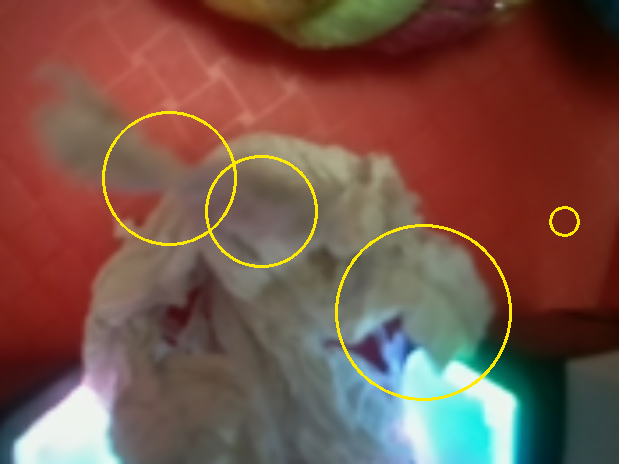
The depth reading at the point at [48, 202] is 7 cm.
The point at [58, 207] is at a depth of 7 cm.
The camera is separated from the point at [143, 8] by 7 cm.
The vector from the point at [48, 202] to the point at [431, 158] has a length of 8 cm.
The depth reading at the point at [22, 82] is 6 cm.
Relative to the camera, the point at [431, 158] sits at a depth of 8 cm.
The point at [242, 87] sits 7 cm from the camera.
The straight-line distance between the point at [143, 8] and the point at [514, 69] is 7 cm.
